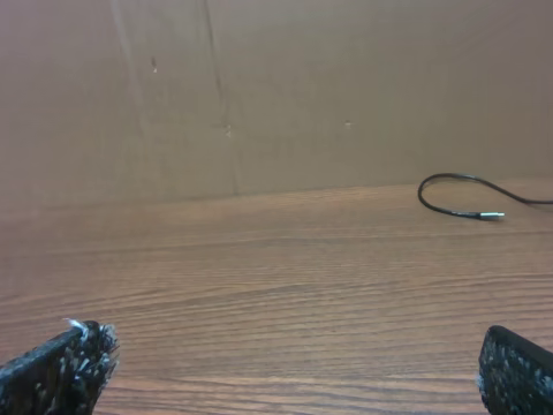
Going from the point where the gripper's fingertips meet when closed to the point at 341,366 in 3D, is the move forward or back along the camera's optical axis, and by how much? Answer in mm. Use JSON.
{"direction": "forward", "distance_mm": 210}

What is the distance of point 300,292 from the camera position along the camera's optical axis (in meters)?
0.399

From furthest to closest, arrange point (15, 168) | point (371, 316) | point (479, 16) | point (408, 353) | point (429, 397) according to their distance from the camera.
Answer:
point (15, 168), point (479, 16), point (371, 316), point (408, 353), point (429, 397)

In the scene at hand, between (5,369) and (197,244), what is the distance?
0.457 meters

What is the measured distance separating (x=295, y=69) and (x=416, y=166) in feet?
0.803

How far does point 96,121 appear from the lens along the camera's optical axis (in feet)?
2.095

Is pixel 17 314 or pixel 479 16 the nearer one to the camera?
pixel 17 314

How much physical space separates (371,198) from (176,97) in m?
0.346

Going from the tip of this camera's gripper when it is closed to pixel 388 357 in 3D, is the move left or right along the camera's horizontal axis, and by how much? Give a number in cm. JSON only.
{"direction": "right", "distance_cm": 8.7}

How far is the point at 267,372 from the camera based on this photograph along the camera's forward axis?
0.311 meters

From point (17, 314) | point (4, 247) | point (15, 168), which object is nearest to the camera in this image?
point (17, 314)

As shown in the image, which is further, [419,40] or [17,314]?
[419,40]

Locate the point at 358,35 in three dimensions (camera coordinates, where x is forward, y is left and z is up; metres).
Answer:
(0.523, -0.118, 0.246)

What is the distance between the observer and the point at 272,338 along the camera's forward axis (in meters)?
0.345

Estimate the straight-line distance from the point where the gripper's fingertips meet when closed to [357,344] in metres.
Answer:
0.252

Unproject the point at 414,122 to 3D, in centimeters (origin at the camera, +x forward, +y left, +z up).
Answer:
(56.4, -21.4, 13.1)

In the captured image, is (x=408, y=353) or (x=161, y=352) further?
(x=161, y=352)

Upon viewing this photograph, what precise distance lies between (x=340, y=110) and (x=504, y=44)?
0.245 m

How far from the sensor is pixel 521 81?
51.6cm

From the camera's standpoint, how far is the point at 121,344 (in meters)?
0.368

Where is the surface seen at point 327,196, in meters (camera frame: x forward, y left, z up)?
(0.603, -0.084, 0.018)

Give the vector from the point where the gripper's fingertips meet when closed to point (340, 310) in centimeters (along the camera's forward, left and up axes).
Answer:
(26.9, -5.7, -6.7)

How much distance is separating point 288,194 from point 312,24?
0.263 meters

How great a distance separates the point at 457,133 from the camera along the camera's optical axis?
560 mm

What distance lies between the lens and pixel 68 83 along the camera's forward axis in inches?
24.32

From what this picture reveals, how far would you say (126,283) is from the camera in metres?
0.461

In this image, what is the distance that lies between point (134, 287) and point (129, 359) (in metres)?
0.116
